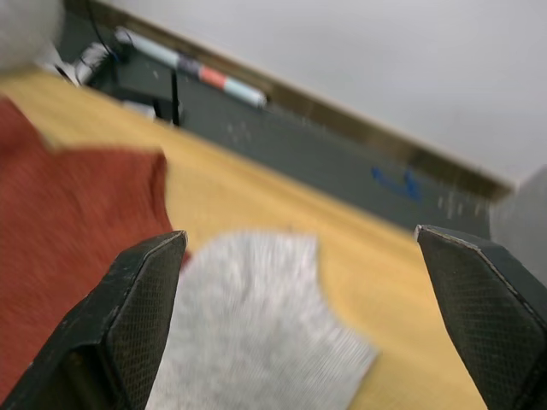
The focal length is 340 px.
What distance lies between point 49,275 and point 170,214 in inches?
2.56

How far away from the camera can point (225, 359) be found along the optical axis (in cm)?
15.4

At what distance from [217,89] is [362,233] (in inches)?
42.31

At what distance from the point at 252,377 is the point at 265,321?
0.03 meters

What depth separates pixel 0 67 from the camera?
0.22m

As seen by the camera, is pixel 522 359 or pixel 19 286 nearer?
pixel 522 359

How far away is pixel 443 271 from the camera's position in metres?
0.09

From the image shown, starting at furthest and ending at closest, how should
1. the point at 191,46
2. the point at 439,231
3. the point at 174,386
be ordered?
the point at 191,46, the point at 174,386, the point at 439,231

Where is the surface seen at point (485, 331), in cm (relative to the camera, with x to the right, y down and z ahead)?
(4.5, 2.8, 7.1)

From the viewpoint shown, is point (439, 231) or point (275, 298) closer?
point (439, 231)

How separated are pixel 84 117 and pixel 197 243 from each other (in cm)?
11.8

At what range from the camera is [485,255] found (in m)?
0.07

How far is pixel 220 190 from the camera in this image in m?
0.20

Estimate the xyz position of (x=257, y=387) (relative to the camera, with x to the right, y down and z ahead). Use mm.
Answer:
(-7, 84, 149)

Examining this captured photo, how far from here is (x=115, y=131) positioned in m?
0.22

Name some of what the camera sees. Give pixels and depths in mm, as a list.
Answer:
- grey knit [255,334]: 161 mm

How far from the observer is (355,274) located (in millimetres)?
184

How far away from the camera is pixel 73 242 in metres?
0.17
